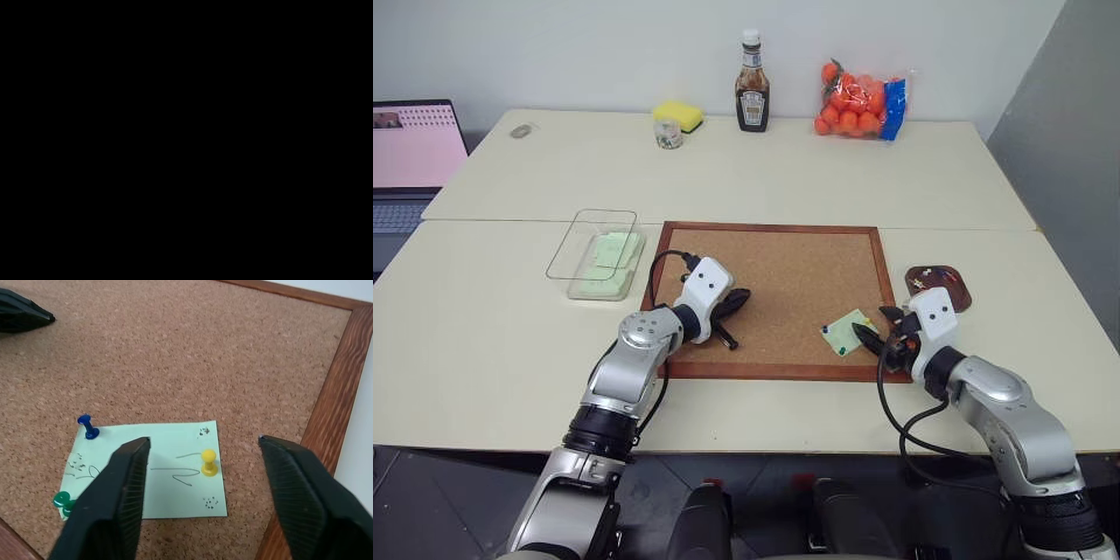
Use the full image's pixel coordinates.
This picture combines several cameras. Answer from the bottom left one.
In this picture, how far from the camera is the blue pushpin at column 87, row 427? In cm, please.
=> approximately 12.3 cm
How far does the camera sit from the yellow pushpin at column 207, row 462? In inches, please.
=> approximately 4.3 in
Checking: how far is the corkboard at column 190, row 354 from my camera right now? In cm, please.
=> approximately 17.1 cm
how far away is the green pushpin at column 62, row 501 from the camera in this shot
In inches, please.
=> approximately 3.8 in
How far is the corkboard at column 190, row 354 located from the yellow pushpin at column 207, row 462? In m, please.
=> approximately 0.090 m
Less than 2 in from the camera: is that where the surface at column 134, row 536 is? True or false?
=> false
